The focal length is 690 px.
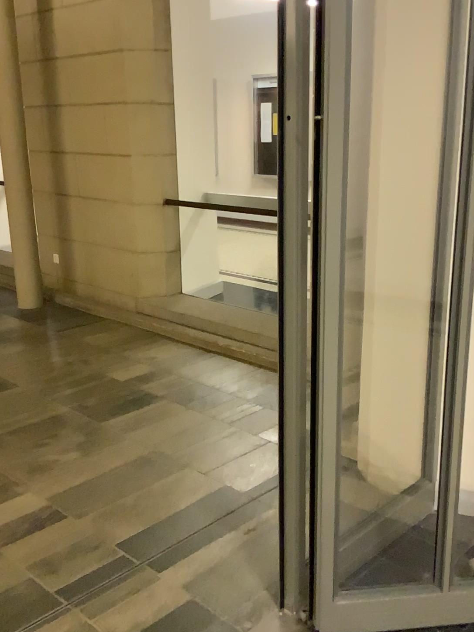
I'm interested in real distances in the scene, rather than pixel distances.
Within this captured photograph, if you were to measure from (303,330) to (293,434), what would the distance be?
32 cm

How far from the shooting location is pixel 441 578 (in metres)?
2.18

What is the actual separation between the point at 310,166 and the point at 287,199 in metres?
0.11

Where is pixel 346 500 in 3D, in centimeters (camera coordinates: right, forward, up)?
(33, 212, -56)

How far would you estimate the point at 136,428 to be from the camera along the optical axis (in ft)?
12.0

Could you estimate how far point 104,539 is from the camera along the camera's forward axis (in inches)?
106

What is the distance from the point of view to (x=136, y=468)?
3.25 m

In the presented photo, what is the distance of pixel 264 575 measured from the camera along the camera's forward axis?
2449mm

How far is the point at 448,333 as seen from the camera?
76.6 inches

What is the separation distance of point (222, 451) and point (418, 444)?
1.50 m

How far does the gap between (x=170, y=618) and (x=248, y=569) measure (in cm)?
35

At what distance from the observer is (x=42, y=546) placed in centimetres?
266

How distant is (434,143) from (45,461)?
239cm

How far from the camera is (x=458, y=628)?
2176 mm

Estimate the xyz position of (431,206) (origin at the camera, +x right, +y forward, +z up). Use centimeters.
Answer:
(51, 182, 29)

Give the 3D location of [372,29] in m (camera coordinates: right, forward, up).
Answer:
(0.52, 2.64, 1.10)

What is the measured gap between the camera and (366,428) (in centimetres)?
204

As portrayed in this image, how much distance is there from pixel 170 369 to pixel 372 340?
2668mm
